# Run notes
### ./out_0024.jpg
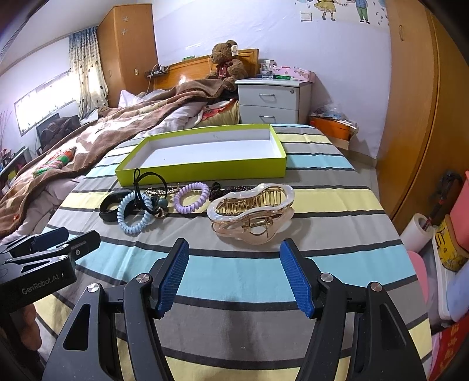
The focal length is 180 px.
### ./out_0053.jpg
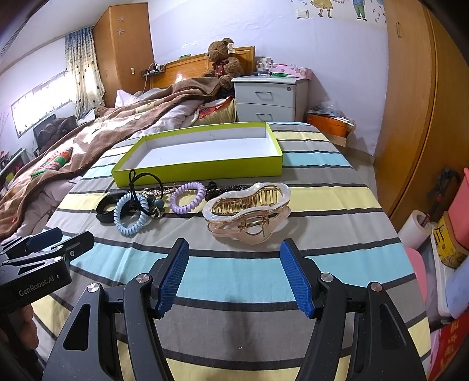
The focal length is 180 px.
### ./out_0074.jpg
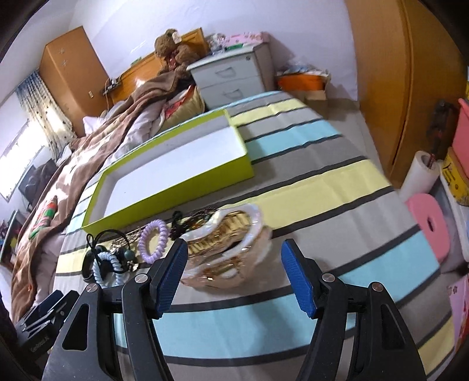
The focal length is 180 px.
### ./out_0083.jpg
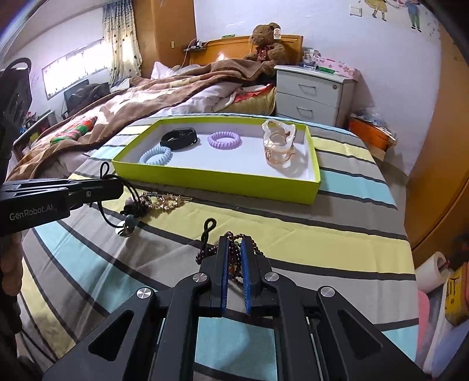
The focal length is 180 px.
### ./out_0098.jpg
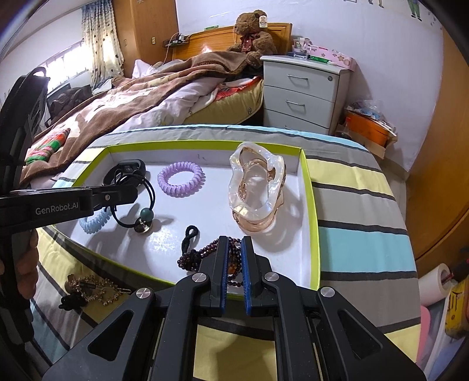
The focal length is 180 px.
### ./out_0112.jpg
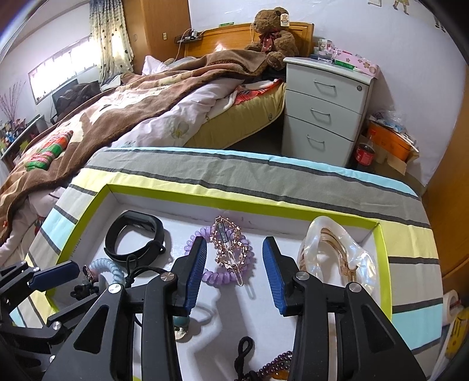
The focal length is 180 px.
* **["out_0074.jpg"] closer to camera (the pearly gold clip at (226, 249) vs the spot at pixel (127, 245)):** pearly gold clip at (226, 249)
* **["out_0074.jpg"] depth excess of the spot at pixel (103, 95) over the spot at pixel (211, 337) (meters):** 1.366
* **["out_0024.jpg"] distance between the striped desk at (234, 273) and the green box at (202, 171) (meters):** 0.148
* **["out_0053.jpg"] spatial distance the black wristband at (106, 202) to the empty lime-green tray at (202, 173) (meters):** 0.163
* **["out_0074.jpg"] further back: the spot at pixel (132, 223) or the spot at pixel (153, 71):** spot at pixel (153, 71)
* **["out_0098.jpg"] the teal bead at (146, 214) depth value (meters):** 0.149
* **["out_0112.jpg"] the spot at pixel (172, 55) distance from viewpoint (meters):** 1.407
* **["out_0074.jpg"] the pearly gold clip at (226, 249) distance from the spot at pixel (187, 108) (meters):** 0.971
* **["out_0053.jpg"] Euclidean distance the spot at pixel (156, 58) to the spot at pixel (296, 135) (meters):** 2.325
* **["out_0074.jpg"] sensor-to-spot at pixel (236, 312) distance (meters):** 0.119
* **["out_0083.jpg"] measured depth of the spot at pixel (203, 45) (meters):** 1.438
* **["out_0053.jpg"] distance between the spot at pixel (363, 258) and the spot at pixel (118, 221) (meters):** 0.282
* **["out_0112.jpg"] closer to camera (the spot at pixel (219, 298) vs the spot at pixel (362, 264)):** spot at pixel (362, 264)
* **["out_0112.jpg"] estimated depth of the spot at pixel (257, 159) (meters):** 0.218
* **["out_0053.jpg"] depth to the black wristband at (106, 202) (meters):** 0.231
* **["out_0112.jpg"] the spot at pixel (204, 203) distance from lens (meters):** 0.147
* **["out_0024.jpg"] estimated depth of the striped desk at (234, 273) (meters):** 0.150
